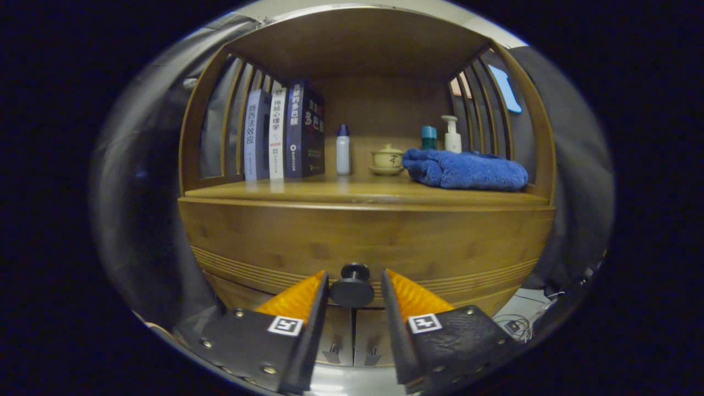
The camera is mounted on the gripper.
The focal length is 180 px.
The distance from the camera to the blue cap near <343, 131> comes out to 15.4 inches.
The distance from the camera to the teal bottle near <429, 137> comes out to 15.0 inches.
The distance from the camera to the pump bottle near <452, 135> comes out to 14.8 inches.
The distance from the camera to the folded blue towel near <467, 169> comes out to 7.2 inches.
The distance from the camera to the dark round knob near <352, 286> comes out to 4.7 inches.
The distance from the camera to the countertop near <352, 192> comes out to 6.6 inches.
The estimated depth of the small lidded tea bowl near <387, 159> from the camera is 15.1 inches.
